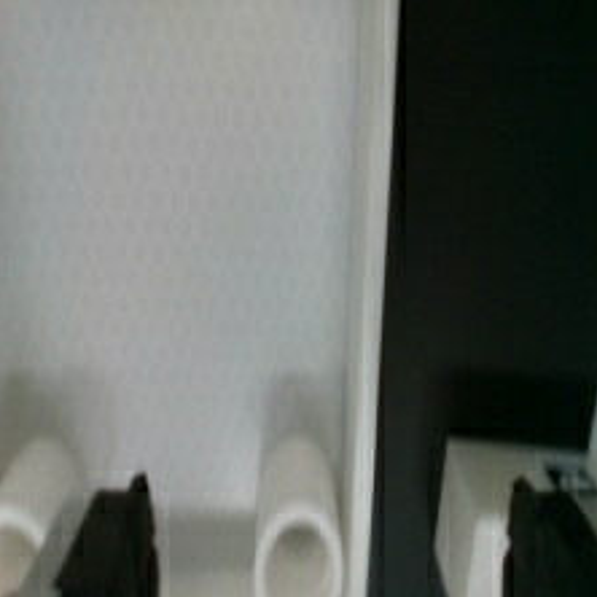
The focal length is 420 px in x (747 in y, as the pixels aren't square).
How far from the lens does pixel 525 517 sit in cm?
7.8

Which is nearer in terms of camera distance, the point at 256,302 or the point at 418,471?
the point at 256,302

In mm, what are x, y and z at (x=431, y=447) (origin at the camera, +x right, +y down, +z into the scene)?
(58, 37, 187)

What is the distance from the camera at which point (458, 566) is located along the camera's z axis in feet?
0.567

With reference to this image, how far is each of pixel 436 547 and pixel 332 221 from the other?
0.324 ft

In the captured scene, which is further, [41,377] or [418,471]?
[418,471]

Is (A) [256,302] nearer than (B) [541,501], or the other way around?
(B) [541,501]

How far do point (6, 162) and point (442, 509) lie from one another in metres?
0.190

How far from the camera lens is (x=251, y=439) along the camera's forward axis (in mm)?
178

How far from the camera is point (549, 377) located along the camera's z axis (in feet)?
0.604

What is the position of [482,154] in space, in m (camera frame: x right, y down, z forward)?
(0.072, -0.031, 0.165)

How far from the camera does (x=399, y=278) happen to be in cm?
17.1

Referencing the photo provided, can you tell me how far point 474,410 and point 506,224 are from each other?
47 mm

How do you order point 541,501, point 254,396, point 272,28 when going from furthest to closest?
1. point 254,396
2. point 272,28
3. point 541,501

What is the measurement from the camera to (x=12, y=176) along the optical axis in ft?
0.505

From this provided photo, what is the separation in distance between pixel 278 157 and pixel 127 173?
5.5cm

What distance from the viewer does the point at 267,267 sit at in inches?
6.51

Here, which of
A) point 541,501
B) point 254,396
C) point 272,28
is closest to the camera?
point 541,501

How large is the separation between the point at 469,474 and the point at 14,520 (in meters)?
0.170

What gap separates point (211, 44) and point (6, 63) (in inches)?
2.77

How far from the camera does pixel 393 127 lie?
0.525 feet

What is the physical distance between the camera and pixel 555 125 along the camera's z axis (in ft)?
0.539

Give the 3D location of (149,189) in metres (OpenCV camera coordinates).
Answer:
(-0.055, -0.023, 0.158)
